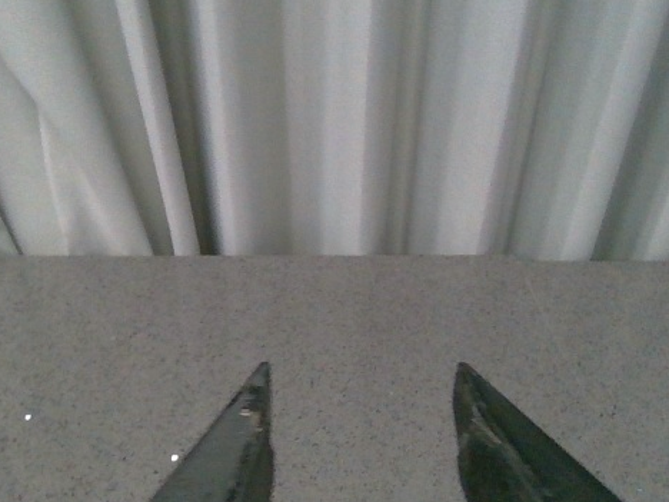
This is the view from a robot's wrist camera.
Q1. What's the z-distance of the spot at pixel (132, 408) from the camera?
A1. 45.0 centimetres from the camera.

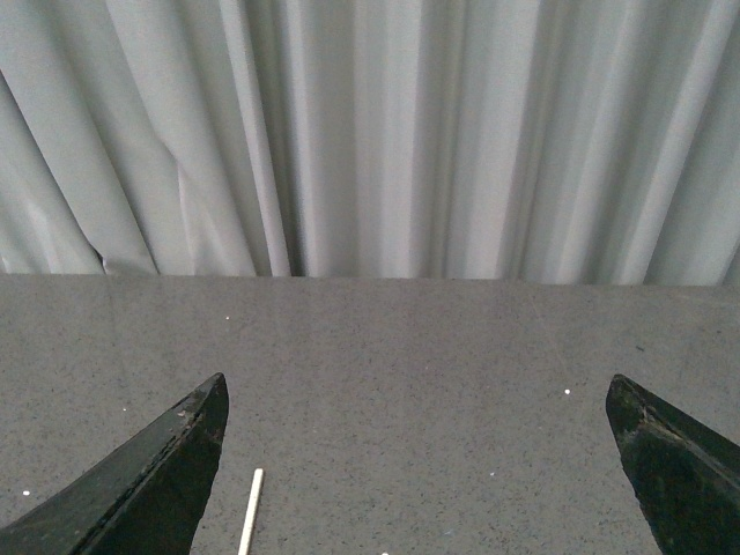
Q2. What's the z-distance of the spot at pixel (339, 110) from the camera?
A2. 60.9 centimetres from the camera.

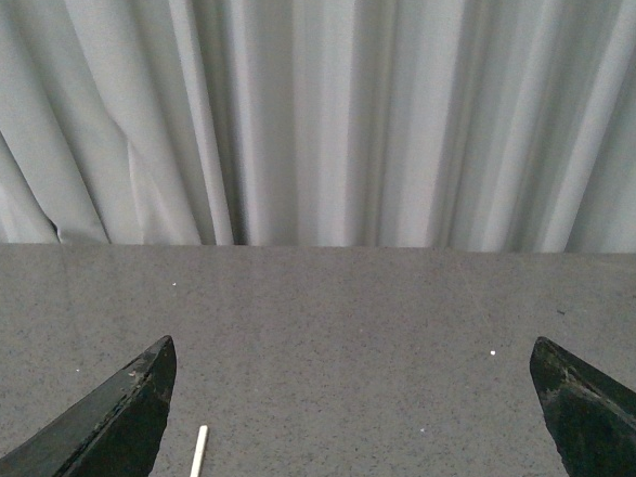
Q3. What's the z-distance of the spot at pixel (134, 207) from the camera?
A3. 68.3 centimetres from the camera.

